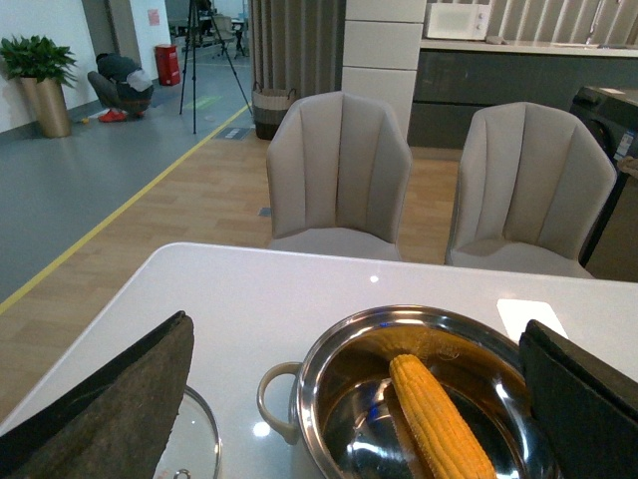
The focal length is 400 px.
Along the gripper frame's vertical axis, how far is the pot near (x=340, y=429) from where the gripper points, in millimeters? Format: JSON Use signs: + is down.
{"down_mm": 297}

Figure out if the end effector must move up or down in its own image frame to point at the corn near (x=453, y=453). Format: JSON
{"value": "down"}

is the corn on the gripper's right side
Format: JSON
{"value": true}

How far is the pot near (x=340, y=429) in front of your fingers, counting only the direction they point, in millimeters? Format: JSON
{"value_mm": 180}

